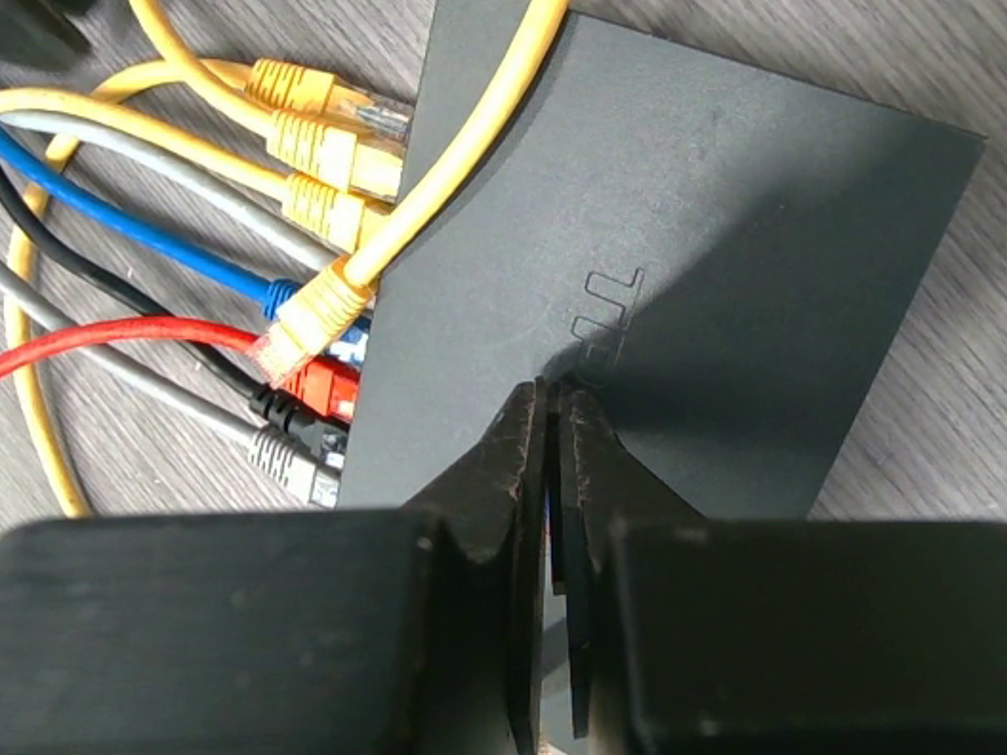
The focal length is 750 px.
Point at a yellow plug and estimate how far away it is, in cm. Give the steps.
Position in the image: (340, 216)
Opposite edges: (322, 236), (339, 191)
Size in the image = sqrt((339 - 322)^2 + (236 - 191)^2) = 48 px
Physical size ≈ 1.1 cm
Depth = focal length * physical size / size in the image = 750 * 1.1 / 48 = 17.2 cm
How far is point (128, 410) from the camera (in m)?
0.237
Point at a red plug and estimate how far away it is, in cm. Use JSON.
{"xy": [327, 384], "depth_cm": 18.2}
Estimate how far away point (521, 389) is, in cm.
14.0
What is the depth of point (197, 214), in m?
0.206
